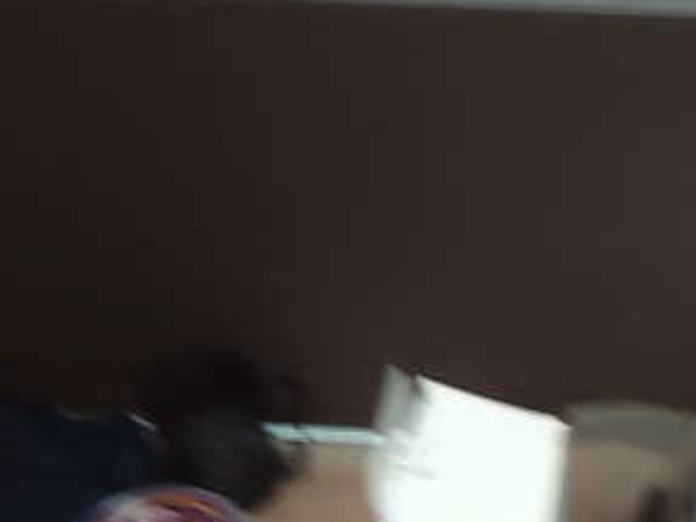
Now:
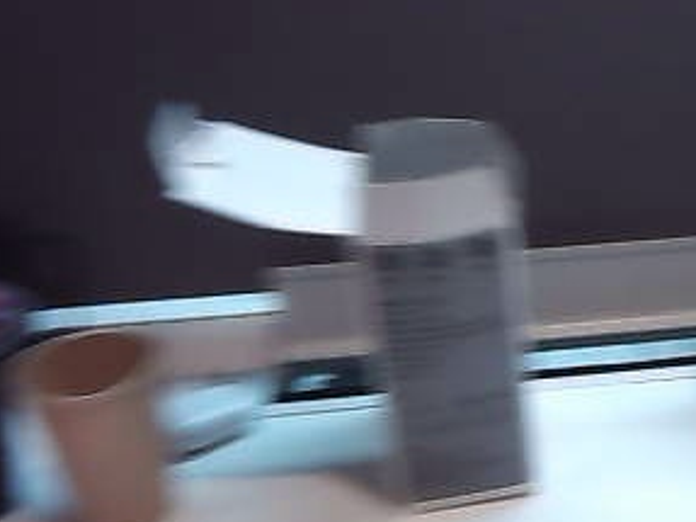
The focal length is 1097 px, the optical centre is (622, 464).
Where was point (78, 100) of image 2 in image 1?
[334, 276]
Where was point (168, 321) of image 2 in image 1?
hidden
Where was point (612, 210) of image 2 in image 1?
out of view
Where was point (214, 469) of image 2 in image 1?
out of view
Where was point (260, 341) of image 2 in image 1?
hidden
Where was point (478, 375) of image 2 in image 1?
out of view
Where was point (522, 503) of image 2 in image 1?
out of view
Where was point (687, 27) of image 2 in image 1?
out of view
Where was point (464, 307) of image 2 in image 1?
out of view
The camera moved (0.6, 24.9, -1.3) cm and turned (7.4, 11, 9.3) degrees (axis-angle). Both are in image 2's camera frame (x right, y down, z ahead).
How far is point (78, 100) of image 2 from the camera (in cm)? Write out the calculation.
Same point in image 1: (334, 276)
Lens distortion: small
Corrected for the turn = (334, 276) rotated by (-7.4, -11, -9.3) degrees = (82, 480)
Parallax in y = 480 - 100 = 380 px
Pixels from centre = 480 - 464 = 16 px
Depth = (focal length * move down - pixels from centre * move ahead) / parallax = (1097 * 24.9 - 16 * (-1.3)) / 380 = (27315.3 - (-20.8)) / 380 = 27336.1 / 380 = 71.9 cm
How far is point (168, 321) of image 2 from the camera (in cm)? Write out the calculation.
Same point in image 1: hidden, so can't triangulate
Depth: about 82.1 cm
